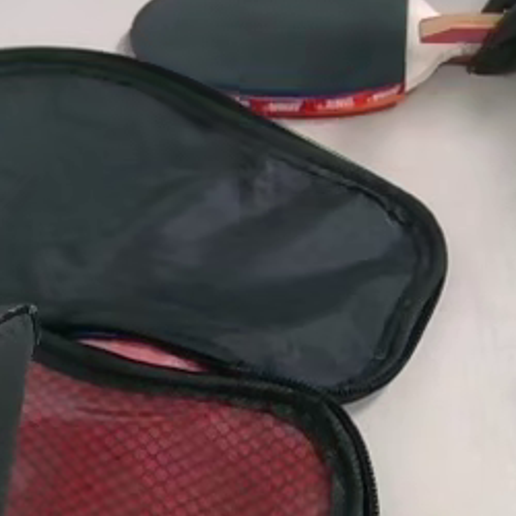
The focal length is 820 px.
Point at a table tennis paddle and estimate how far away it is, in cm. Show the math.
Pixel: (296, 42)
Opposite edges: (131, 43), (479, 43)
Size in pixels = 479 − 131 = 348 px
Physical size ≈ 18.3 cm
Distance = focal length × physical size ÷ size in pixels = 820 × 18.3 ÷ 348 = 43.1 cm
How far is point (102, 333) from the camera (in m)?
0.270
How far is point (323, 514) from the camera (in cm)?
22.3
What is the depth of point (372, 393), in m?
0.254
